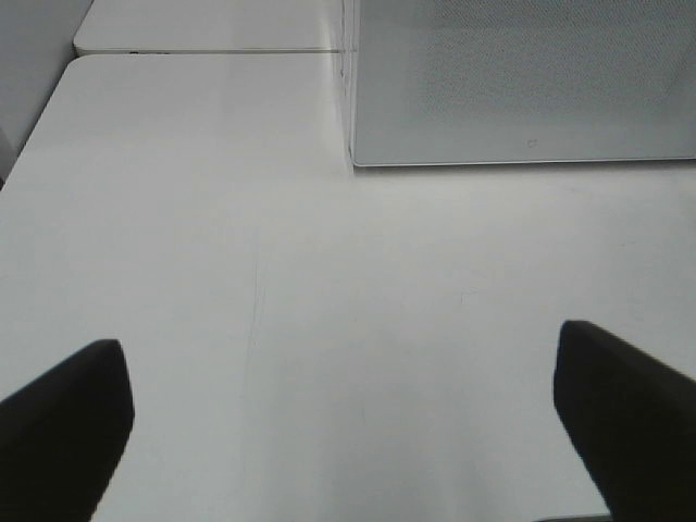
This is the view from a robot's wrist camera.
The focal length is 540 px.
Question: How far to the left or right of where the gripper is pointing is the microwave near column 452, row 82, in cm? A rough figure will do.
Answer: 10 centimeters to the right

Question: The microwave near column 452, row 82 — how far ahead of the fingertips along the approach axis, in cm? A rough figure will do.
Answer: 39 centimeters

